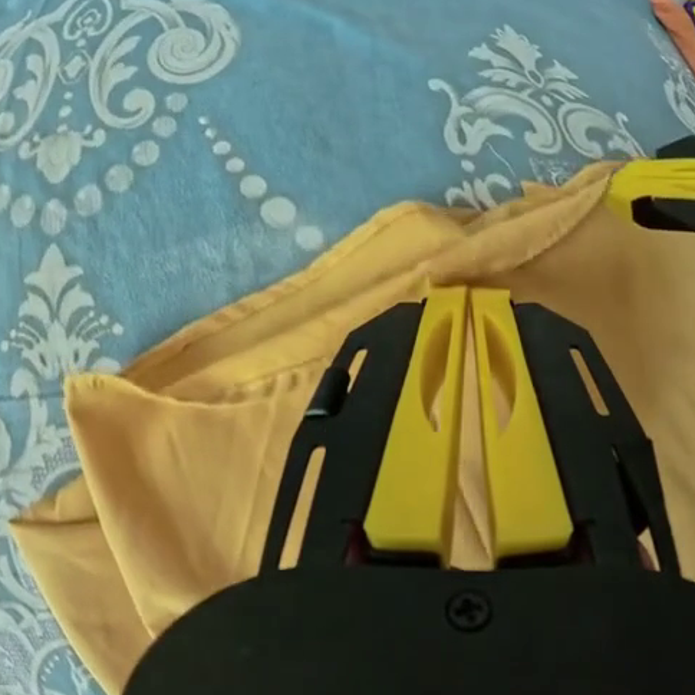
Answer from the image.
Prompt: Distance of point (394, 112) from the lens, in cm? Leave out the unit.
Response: 35.3

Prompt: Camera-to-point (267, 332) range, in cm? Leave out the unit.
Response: 29.2

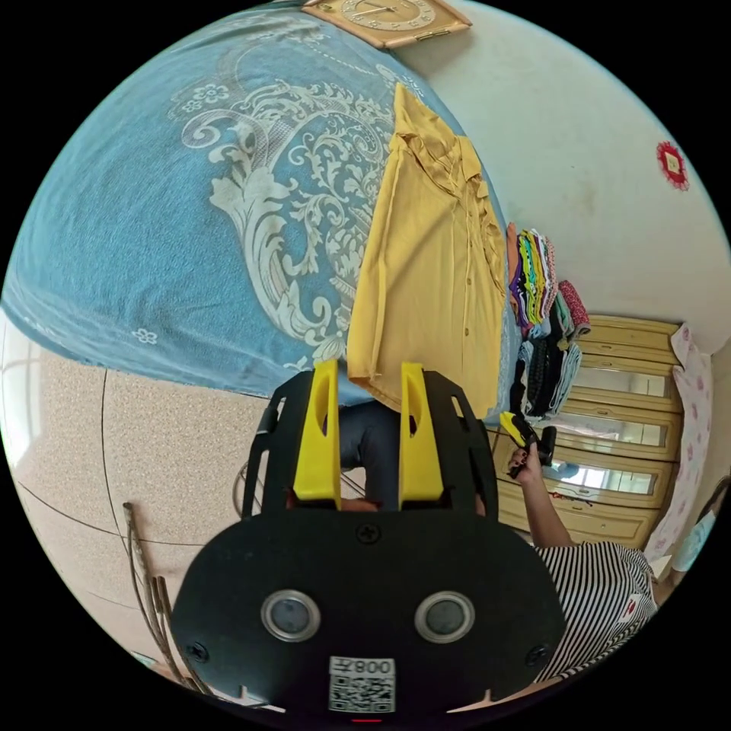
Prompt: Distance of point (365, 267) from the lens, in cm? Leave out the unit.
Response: 26.8

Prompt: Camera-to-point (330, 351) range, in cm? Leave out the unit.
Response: 27.1

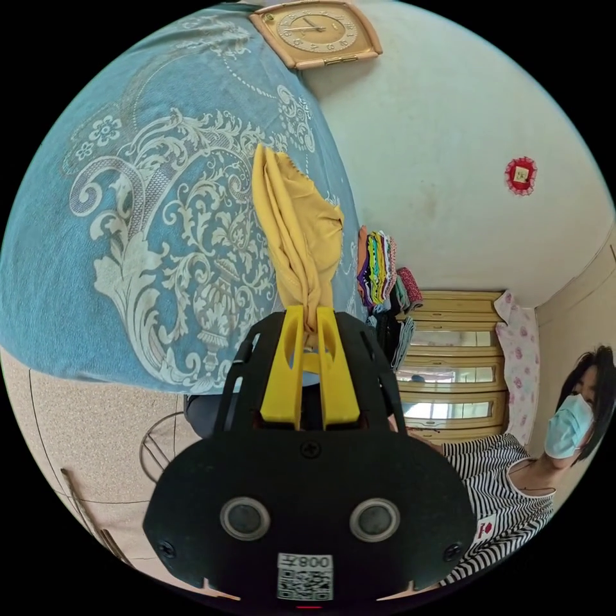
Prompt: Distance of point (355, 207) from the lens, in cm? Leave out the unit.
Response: 138.3

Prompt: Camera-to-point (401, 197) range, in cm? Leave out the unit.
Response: 118.4

